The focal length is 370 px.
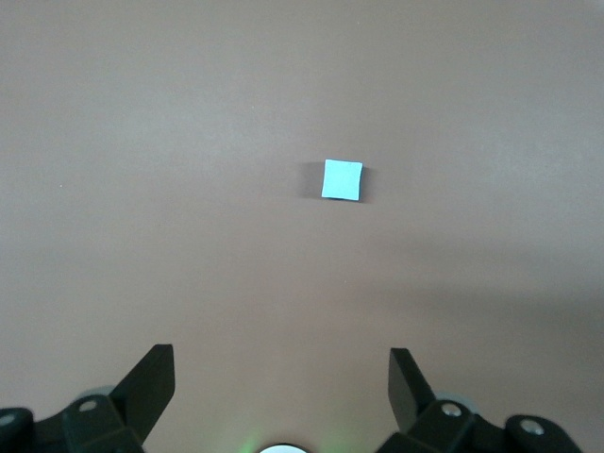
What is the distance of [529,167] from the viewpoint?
0.61 meters

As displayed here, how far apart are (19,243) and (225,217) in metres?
0.40

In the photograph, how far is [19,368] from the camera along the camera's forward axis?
0.71 metres

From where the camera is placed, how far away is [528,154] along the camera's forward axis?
1.998 ft

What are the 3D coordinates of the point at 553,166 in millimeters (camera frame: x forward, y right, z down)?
(609, 418, -108)

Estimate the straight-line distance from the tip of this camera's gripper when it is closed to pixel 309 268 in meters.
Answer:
0.49

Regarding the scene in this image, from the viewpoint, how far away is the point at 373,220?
63.8 cm

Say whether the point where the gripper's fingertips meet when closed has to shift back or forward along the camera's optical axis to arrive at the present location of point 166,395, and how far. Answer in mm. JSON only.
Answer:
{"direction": "back", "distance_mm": 21}

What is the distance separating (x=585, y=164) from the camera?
605 millimetres

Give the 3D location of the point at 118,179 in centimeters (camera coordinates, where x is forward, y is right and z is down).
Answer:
(65.6, -33.6, -9.2)

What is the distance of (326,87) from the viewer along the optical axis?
61.6cm

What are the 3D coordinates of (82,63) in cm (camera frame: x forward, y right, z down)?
(63.4, -38.9, -29.2)

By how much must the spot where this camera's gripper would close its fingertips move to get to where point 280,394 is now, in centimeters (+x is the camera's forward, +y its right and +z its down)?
(52.3, -3.5, 24.8)

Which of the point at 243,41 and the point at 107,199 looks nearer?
the point at 243,41

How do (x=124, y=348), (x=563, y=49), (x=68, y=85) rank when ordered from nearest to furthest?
(x=563, y=49), (x=68, y=85), (x=124, y=348)

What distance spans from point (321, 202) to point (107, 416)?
0.56 m

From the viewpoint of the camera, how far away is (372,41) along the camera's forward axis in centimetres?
60.3

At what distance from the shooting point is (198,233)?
659 millimetres

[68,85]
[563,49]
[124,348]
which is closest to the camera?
[563,49]

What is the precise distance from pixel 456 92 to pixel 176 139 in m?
0.48

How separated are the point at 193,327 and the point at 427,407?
63.2cm

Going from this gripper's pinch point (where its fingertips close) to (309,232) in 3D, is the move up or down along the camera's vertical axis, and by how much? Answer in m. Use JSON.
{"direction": "up", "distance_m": 0.059}

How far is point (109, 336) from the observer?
0.69 meters

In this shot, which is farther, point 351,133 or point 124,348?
point 124,348

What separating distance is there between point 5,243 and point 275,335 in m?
0.54

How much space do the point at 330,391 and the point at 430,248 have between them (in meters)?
0.32

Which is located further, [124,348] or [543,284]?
[124,348]
